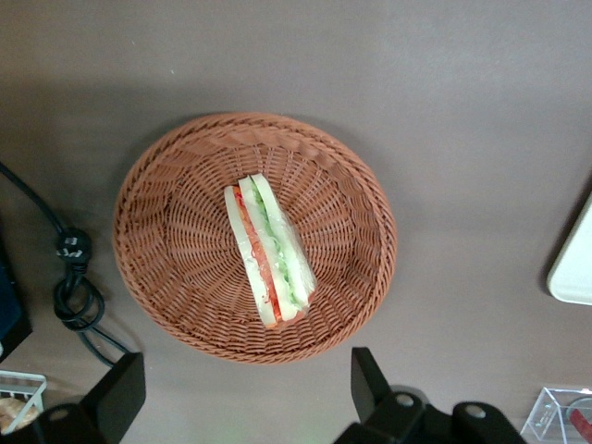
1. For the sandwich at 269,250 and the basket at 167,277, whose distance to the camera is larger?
The basket.
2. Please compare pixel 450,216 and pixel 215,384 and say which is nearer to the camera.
Pixel 450,216.
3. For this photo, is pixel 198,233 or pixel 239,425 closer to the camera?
Pixel 198,233.
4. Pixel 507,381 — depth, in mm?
515 mm.
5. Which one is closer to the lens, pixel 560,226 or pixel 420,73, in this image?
Pixel 420,73.
